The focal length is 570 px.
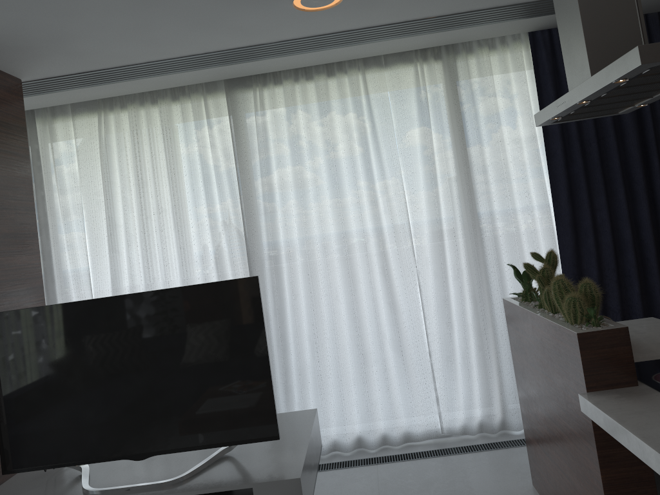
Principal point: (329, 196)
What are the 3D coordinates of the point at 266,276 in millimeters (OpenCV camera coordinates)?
(-429, 541, 3846)

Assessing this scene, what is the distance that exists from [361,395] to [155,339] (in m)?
1.71

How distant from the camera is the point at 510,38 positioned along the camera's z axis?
3798 mm

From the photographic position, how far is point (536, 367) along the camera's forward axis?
2545mm

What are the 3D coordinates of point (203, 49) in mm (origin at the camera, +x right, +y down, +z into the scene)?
(-708, -828, 3197)

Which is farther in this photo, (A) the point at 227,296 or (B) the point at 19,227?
(B) the point at 19,227

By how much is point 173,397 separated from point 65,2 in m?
1.75

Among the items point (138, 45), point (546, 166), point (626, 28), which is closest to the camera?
point (626, 28)

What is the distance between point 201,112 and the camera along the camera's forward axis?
3.91 m

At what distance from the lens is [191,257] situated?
388 cm

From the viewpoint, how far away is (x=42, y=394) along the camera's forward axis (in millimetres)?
2497

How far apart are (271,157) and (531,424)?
225 cm

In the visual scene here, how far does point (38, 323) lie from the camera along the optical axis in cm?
252

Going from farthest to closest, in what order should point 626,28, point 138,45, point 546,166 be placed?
1. point 546,166
2. point 138,45
3. point 626,28

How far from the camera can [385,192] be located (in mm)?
3773

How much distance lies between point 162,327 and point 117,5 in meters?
1.43

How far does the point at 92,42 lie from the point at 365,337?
2.39m

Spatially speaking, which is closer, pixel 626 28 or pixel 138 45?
pixel 626 28

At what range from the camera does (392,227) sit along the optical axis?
3765mm

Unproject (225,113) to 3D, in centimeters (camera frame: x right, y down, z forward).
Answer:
(-72, -57, 392)

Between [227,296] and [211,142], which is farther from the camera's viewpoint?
[211,142]

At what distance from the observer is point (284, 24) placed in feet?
9.86

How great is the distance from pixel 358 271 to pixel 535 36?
195 cm
